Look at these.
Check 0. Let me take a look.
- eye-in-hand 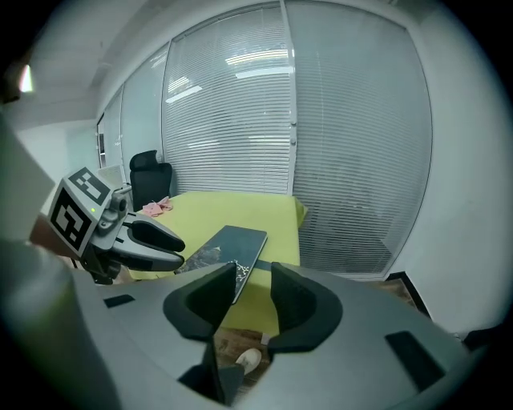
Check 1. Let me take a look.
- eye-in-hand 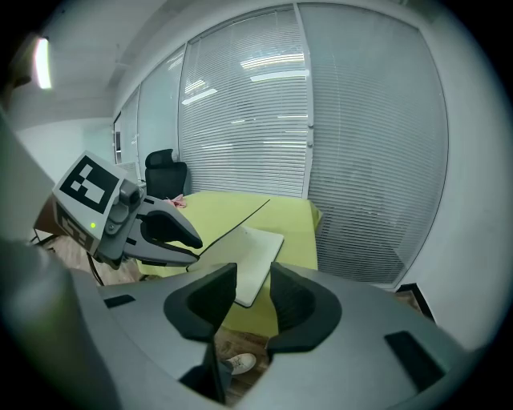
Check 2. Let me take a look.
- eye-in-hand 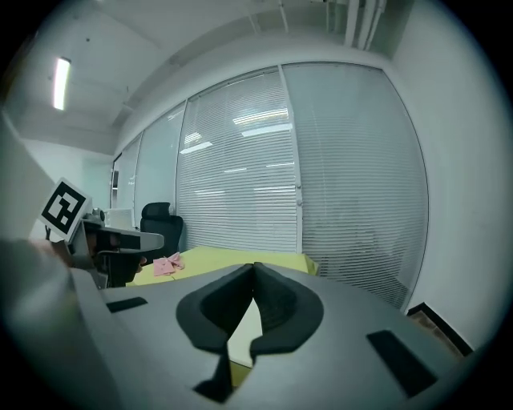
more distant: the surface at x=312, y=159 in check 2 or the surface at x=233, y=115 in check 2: the surface at x=233, y=115 in check 2
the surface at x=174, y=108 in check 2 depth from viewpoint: 43.3 in
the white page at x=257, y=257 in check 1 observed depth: 9.6 in
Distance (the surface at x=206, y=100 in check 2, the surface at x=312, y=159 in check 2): 46.8 in
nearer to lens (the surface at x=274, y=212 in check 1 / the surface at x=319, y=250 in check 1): the surface at x=274, y=212 in check 1
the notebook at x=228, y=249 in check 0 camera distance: 10.7 in
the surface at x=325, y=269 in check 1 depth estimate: 31.0 in
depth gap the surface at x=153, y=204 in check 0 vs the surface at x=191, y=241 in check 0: 8.6 in
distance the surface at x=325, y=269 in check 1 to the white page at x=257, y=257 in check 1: 33.4 in
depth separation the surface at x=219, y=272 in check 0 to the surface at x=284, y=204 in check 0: 19.7 in
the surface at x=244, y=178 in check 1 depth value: 31.0 in
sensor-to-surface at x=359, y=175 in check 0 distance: 22.3 in
